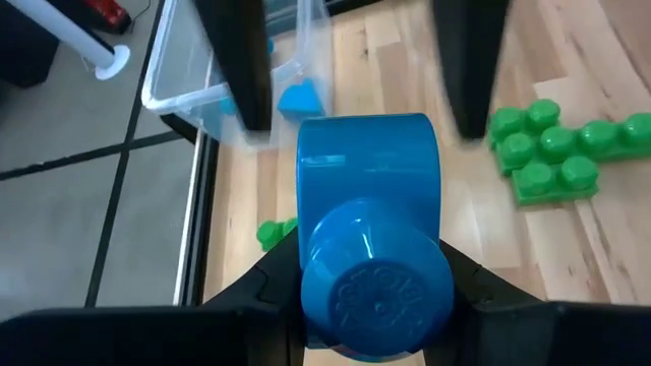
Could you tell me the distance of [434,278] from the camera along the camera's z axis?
5.9 centimetres

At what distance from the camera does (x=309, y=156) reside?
75 mm

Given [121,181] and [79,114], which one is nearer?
[121,181]

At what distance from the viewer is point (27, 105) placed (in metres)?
2.474

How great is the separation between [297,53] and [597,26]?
0.336 metres

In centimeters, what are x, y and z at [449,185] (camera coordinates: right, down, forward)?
(12.9, 0.0, 34.9)

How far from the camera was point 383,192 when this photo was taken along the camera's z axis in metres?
0.072

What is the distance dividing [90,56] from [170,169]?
1.171 m

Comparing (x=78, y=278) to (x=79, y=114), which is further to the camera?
(x=79, y=114)

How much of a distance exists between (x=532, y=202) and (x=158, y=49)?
41.9 cm

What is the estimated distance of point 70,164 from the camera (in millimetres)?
2027

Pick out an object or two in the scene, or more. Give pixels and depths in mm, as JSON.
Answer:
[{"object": "blue block", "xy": [368, 234], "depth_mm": 61}]

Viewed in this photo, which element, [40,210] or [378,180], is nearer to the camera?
[378,180]

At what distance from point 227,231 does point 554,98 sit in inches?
15.94

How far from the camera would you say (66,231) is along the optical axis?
1813 millimetres

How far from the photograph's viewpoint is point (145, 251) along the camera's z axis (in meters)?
1.568

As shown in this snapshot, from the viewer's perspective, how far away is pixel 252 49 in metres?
0.078

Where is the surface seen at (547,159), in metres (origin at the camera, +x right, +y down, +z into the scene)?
(0.201, -0.025, 0.299)
